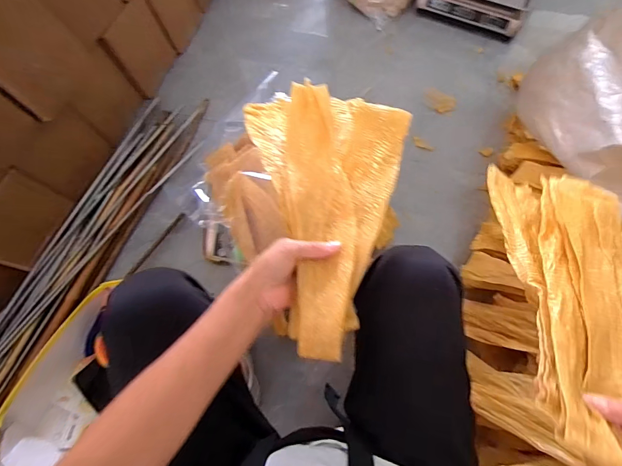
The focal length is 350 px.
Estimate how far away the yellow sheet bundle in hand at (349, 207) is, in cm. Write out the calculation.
Edge pixels: (366, 102), (299, 356)
Actual size ~ 31.8 cm
Apparent size = sqrt((366 - 299)**2 + (356 - 102)**2) = 263 px
Distance from the camera = focal length * actual size / apparent size = 350 * 31.8 / 263 = 42.3 cm
